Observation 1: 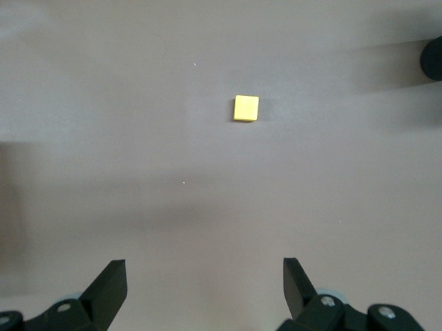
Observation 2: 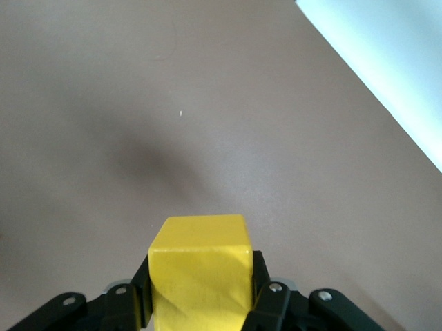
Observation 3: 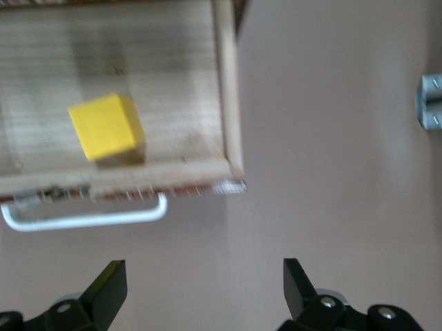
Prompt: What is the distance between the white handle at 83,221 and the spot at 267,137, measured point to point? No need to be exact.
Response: 11 inches

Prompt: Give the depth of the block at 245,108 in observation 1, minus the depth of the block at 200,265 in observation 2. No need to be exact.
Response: 18 inches

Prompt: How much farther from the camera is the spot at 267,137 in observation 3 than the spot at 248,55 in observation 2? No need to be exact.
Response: 3 inches

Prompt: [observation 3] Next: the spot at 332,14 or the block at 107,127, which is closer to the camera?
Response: The block at 107,127

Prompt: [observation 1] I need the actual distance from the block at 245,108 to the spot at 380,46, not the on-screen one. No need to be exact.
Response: 13 inches

